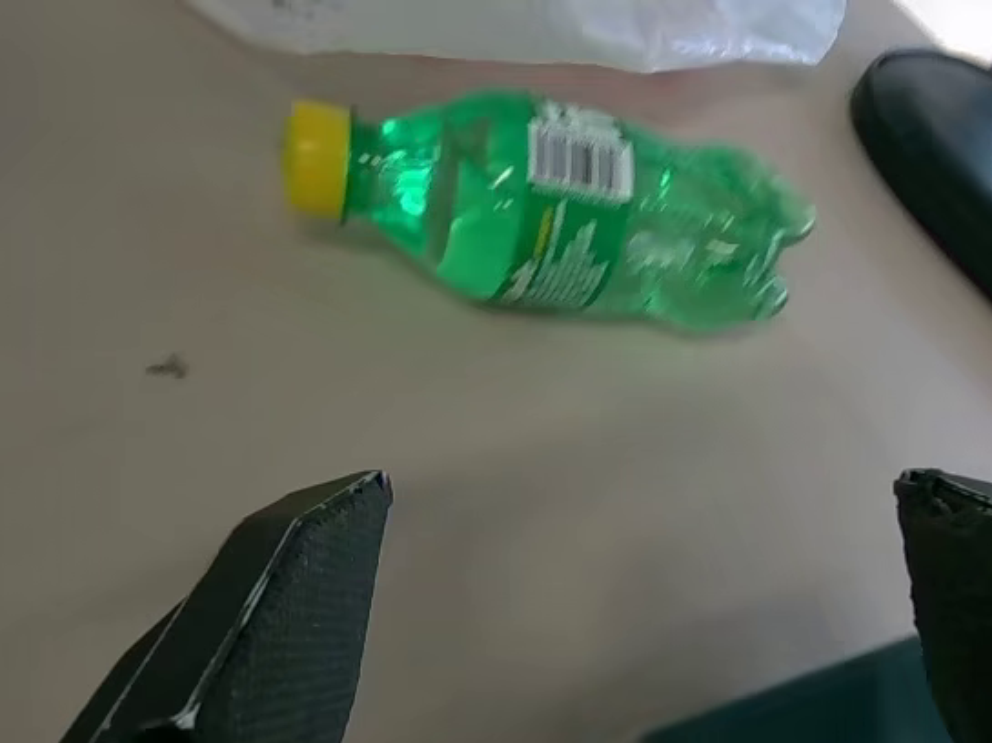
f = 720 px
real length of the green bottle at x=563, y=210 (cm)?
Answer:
15
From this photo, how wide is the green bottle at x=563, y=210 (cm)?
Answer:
6
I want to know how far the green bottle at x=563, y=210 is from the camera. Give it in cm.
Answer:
20
